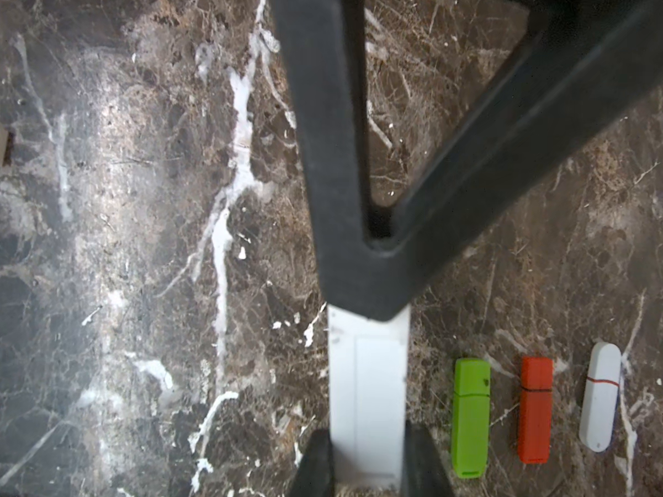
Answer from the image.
Operator: When you look at this picture and think about how far things are from the camera, which would you say is nearer, pixel x=539, y=436 or pixel x=375, y=286?
Robot: Pixel x=375, y=286
Operator: how far between pixel x=609, y=453 and pixel x=375, y=286
Robot: 250 mm
Operator: Who is nearer to the camera, pixel x=609, y=453 or pixel x=74, y=114?
Robot: Pixel x=74, y=114
Operator: How far away from the viewer does pixel x=159, y=160 sit?
Robot: 192 mm
